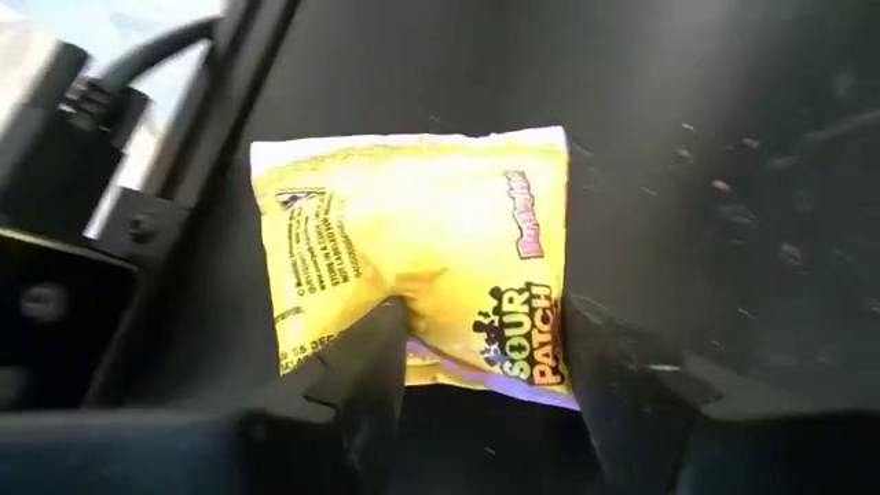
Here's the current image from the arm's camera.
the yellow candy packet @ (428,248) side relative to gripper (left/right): left
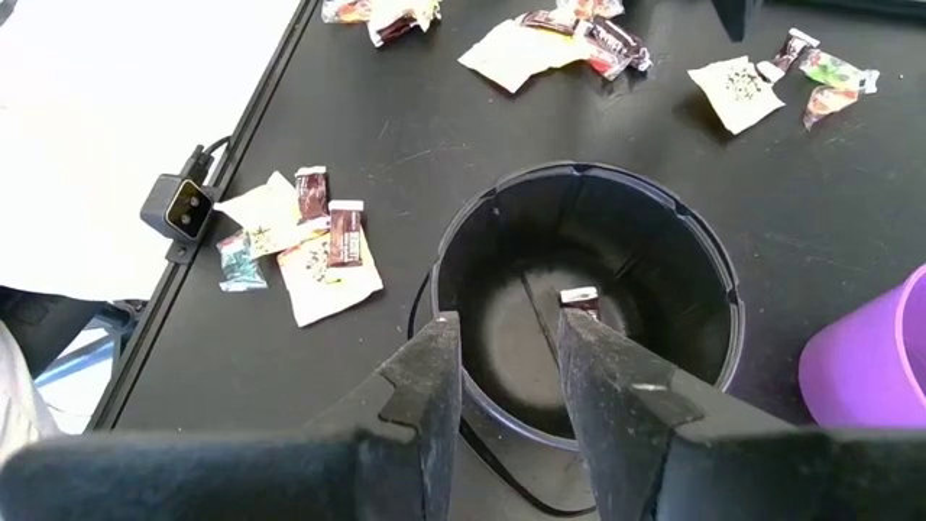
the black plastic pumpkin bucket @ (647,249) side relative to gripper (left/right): right
